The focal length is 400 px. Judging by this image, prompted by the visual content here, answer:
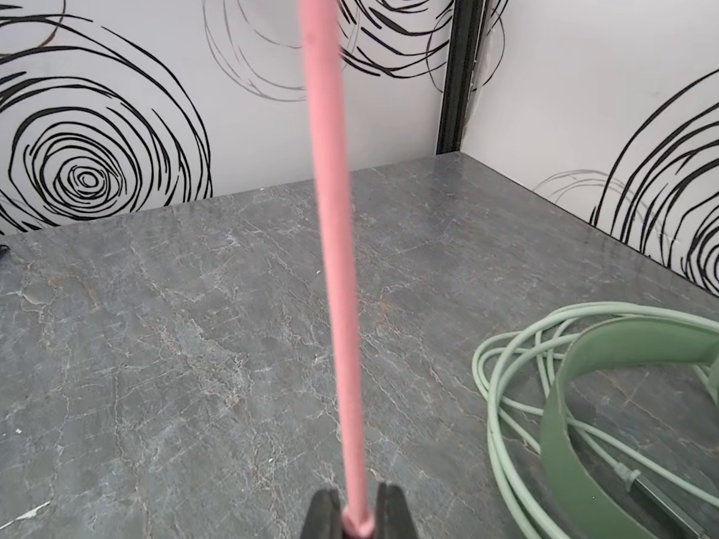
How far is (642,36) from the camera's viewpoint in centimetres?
43.7

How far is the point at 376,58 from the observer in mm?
590

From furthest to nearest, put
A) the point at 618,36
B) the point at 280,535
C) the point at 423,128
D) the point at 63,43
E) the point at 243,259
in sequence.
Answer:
1. the point at 423,128
2. the point at 618,36
3. the point at 63,43
4. the point at 243,259
5. the point at 280,535

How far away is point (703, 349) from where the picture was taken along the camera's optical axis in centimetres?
25.4

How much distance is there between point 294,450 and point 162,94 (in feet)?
1.447

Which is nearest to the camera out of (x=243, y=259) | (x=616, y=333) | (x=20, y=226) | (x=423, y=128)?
(x=616, y=333)

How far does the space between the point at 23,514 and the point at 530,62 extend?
2.217ft

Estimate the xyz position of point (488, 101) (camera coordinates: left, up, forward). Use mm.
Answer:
(-204, 250, 645)

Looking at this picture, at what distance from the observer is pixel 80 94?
0.455 metres

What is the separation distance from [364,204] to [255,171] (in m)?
0.190

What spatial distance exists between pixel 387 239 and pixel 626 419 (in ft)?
0.847

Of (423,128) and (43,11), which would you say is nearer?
(43,11)

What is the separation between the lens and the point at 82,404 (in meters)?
0.266

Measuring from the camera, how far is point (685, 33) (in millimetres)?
404

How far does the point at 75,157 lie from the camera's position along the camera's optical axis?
48.1cm

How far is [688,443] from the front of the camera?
25.7 cm

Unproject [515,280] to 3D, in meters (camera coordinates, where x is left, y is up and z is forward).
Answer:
(-0.149, -0.011, 0.386)

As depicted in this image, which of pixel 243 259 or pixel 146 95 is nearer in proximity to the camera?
pixel 243 259

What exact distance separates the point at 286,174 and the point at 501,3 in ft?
1.280

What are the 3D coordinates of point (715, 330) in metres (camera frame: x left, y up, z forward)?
(-0.221, -0.036, 0.250)

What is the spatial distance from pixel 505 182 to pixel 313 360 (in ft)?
1.289

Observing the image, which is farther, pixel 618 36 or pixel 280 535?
pixel 618 36

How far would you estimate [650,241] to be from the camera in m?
0.460
